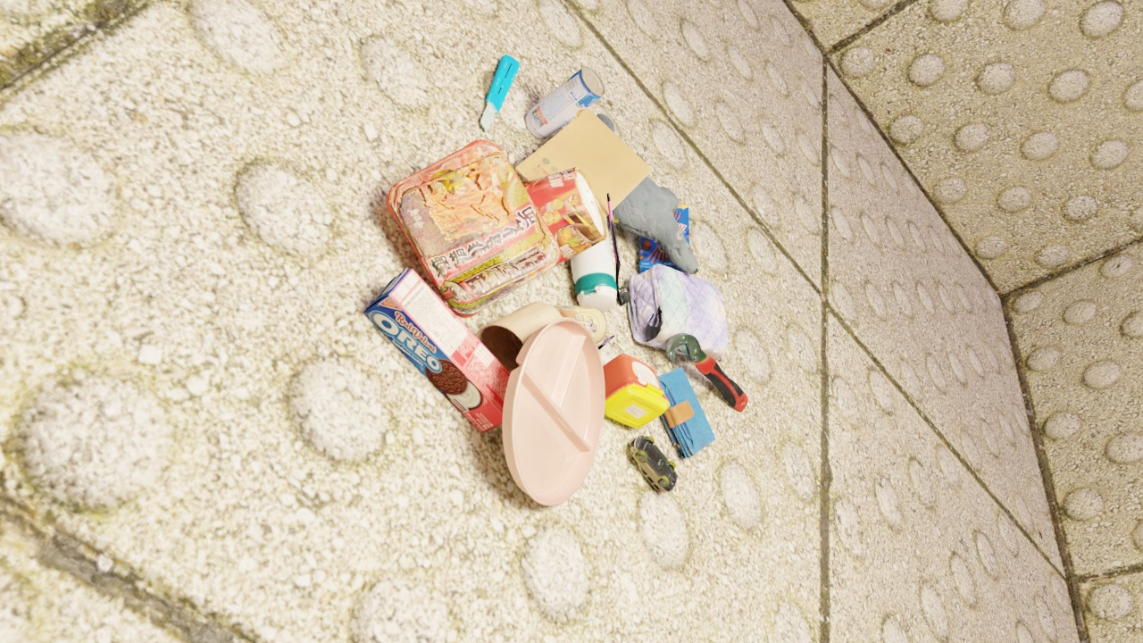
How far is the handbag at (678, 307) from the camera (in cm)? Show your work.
Endpoints: (628, 313), (726, 314)
Real size ≈ 16.3 cm
Size in pixels = sqrt((726 - 628)^2 + (314 - 313)^2) = 98 px
Focal length ≈ 820 px
Depth = focal length * real size / size in pixels = 820 * 16.3 / 98 = 136.4 cm
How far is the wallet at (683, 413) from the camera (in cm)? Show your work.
Endpoints: (663, 374), (698, 451)
Real size ≈ 13.4 cm
Size in pixels = sqrt((698 - 663)^2 + (451 - 374)^2) = 85 px
Depth = focal length * real size / size in pixels = 820 * 13.4 / 85 = 129.3 cm
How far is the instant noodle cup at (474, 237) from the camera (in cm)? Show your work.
Endpoints: (434, 162), (510, 290)
Real size ≈ 18.6 cm
Size in pixels = sqrt((510 - 434)^2 + (290 - 162)^2) = 149 px
Depth = focal length * real size / size in pixels = 820 * 18.6 / 149 = 102.4 cm
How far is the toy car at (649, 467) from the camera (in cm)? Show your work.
Endpoints: (633, 439), (673, 488)
Real size ≈ 9.0 cm
Size in pixels = sqrt((673 - 633)^2 + (488 - 439)^2) = 63 px
Depth = focal length * real size / size in pixels = 820 * 9.0 / 63 = 117.1 cm
